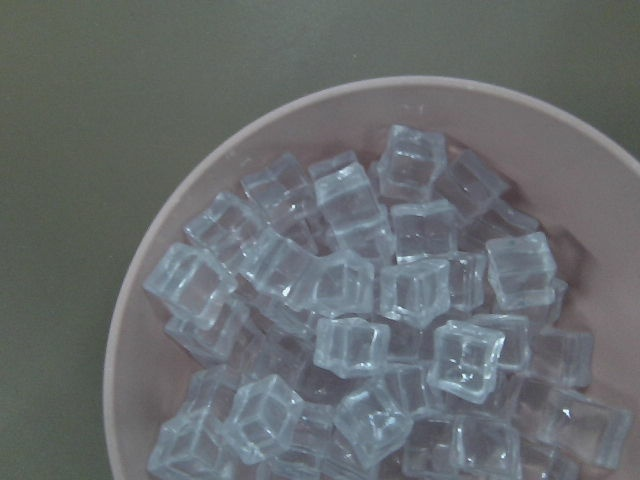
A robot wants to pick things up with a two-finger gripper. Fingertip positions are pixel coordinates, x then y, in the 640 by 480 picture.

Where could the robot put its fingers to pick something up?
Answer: [[432, 419], [499, 300]]

